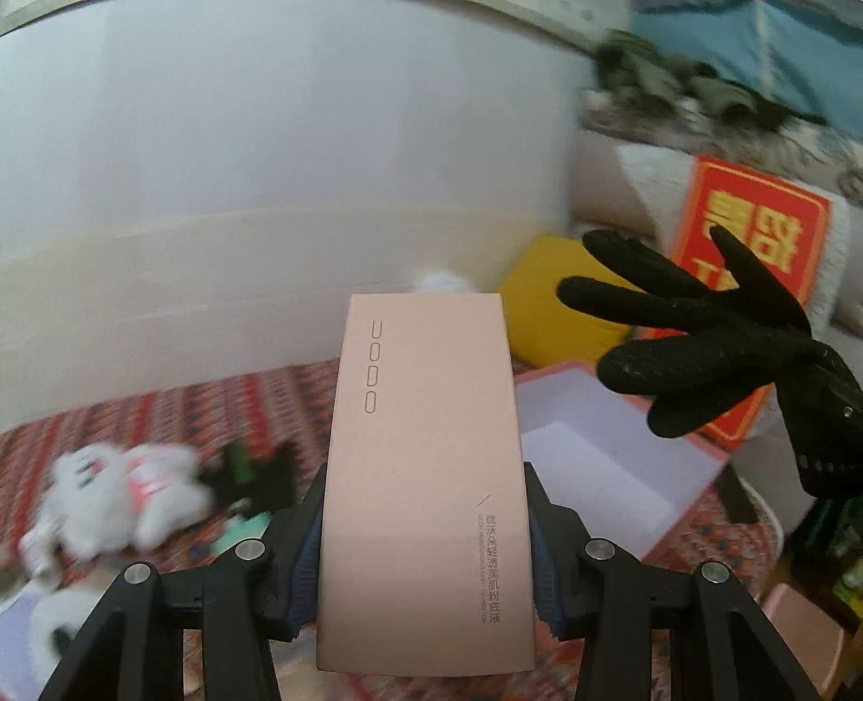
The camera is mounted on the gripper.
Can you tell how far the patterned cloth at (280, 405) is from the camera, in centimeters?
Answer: Roughly 64.5 cm
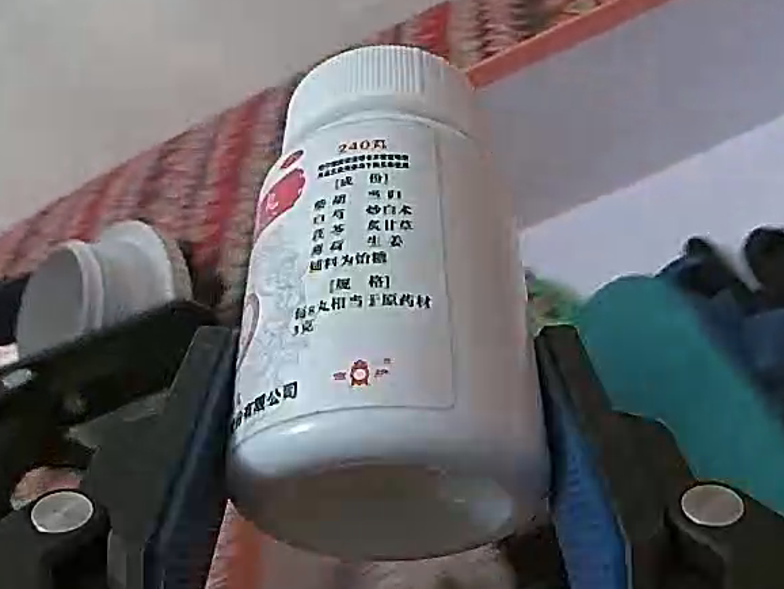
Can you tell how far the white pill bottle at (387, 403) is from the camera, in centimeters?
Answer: Roughly 8.5 cm
